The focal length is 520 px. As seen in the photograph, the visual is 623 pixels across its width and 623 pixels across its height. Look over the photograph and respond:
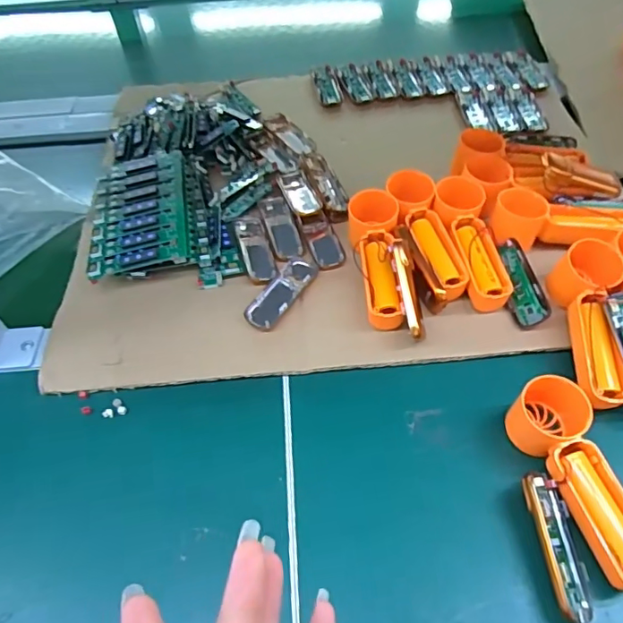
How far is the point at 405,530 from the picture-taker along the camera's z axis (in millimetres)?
340

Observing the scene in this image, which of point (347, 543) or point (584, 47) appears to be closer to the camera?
point (347, 543)

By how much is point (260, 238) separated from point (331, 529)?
262mm

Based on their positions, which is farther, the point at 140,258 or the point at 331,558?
the point at 140,258

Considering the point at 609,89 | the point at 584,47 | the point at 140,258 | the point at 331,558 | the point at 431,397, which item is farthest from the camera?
the point at 584,47

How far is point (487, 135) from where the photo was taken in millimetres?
497

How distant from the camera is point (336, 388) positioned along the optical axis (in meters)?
0.40

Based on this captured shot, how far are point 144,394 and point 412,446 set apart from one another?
8.14 inches

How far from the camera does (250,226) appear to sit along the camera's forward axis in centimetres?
49.2

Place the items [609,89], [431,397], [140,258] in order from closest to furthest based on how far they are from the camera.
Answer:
[431,397], [140,258], [609,89]

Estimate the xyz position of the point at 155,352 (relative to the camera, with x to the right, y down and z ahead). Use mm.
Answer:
(-127, 33, 422)

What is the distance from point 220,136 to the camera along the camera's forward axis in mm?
561

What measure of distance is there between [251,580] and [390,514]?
180 millimetres

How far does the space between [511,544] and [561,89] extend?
536mm

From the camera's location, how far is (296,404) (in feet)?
1.29

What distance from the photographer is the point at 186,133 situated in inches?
22.54

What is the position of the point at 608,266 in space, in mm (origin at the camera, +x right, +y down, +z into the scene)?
(231, -35, 403)

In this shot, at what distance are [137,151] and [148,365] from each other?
27.5 centimetres

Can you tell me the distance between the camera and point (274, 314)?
43.5 cm

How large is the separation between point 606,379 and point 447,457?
0.13 meters

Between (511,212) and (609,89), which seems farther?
(609,89)

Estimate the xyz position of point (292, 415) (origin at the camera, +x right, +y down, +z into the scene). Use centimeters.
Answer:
(-1.4, 7.8, 38.8)

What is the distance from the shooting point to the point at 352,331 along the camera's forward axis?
16.77 inches
